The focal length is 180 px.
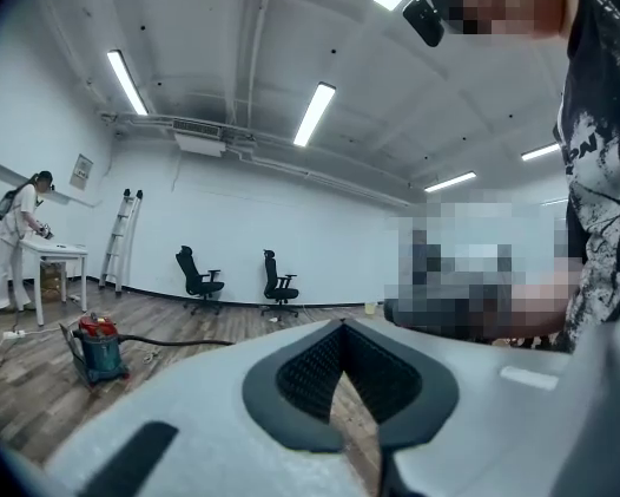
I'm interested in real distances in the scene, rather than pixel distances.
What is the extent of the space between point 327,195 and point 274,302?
2585 mm

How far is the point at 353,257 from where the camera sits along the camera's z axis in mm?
4111

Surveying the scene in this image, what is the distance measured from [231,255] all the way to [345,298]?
2.604 metres

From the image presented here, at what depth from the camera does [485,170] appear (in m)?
2.945

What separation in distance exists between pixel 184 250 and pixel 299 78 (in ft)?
10.632

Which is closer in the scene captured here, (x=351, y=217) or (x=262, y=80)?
(x=262, y=80)

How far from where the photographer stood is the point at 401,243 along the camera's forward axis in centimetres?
460.6

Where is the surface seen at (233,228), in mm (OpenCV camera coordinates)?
(-1456, -368, 3349)

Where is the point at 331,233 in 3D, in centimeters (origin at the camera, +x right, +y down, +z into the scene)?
(48.4, -34.2, 396.9)

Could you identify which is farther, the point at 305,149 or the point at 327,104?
the point at 305,149

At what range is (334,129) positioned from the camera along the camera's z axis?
10.190ft

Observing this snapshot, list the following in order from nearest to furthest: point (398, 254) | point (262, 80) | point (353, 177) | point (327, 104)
point (327, 104) < point (262, 80) < point (353, 177) < point (398, 254)

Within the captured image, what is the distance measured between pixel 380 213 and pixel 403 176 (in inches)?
52.96

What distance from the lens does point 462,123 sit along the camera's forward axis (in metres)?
2.100

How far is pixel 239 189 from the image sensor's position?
3392 millimetres

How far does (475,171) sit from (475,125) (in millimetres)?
1748

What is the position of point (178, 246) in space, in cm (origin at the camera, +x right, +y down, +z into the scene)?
(-242.8, -1.4, 301.8)

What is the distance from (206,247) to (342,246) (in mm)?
2789

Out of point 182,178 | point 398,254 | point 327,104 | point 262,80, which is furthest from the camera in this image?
point 398,254

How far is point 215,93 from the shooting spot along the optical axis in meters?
2.182

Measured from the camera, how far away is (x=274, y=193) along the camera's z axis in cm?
360.0

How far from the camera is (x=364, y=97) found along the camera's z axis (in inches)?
87.50

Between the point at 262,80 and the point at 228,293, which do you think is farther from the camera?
the point at 228,293
